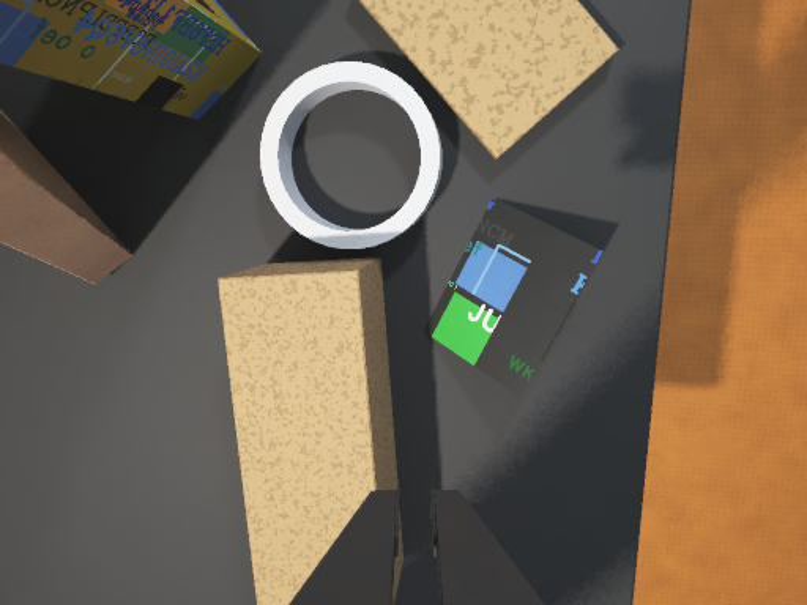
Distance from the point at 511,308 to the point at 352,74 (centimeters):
14.6 cm
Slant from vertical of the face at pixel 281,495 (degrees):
90 degrees
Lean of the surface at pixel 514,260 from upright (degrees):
61 degrees
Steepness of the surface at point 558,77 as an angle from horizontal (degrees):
0 degrees
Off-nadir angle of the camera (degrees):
12 degrees
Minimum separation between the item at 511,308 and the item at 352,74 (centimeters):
2.9 cm
